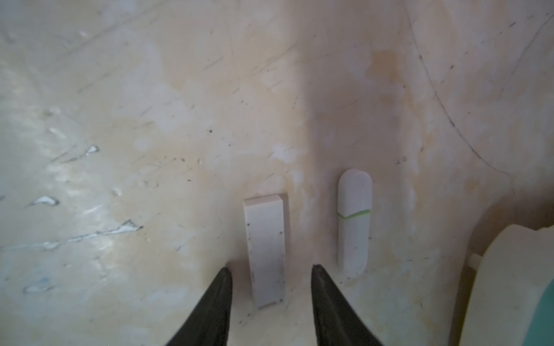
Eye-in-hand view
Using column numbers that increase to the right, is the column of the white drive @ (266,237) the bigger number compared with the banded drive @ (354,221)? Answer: No
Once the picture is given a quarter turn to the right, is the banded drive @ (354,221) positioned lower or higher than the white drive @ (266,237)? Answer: Lower
